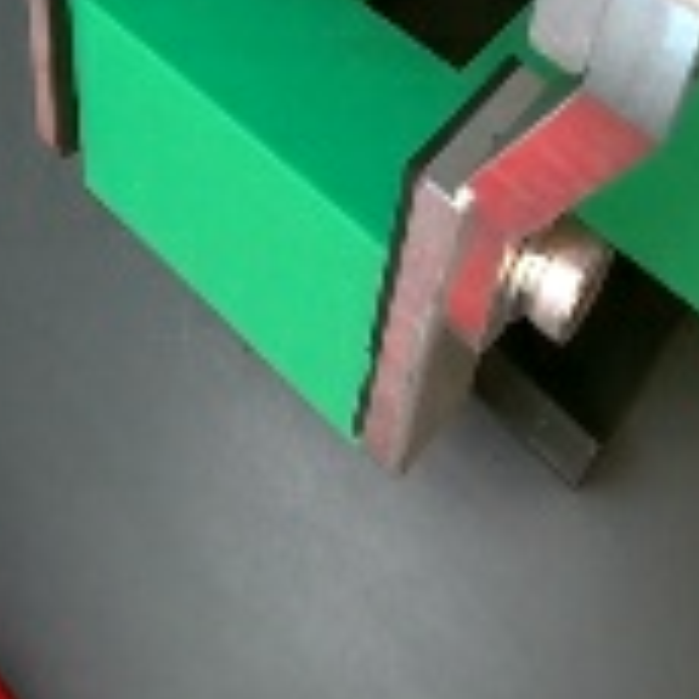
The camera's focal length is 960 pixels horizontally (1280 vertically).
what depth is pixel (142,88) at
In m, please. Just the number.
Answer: 0.149
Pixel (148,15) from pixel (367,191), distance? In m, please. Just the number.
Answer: 0.043
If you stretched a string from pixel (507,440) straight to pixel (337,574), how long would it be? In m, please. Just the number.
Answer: 0.045
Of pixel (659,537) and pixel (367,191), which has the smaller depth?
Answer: pixel (367,191)
